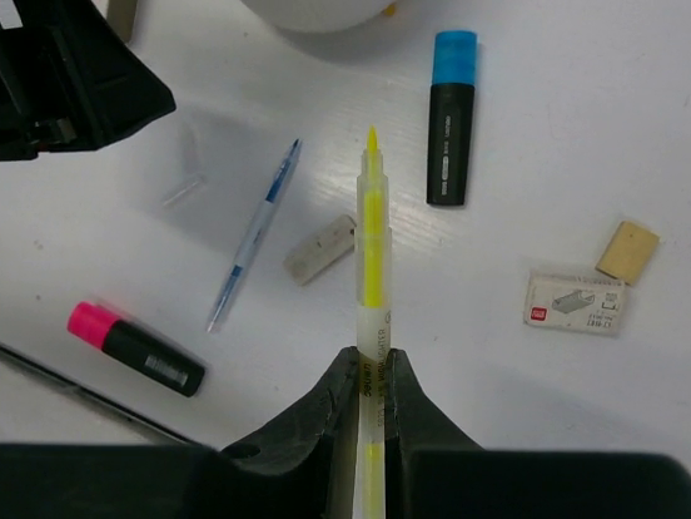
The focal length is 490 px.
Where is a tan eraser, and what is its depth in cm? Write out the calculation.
Pixel: (630, 250)
Edge pixels: (614, 278), (642, 229)
Span in pixels = √((642 - 614)² + (278 - 229)²) = 56 px
Physical span ≈ 3.2 cm
Distance = focal length · physical span / span in pixels = 490 · 3.2 / 56 = 28.0 cm
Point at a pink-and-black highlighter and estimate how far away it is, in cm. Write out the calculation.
Pixel: (127, 344)
Edge pixels: (74, 312), (199, 385)
Span in pixels = √((199 - 74)² + (385 - 312)²) = 145 px
Physical span ≈ 10.6 cm
Distance = focal length · physical span / span in pixels = 490 · 10.6 / 145 = 35.8 cm
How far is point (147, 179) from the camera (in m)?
0.35
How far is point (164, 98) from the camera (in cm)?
27.2
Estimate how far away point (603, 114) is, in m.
0.30
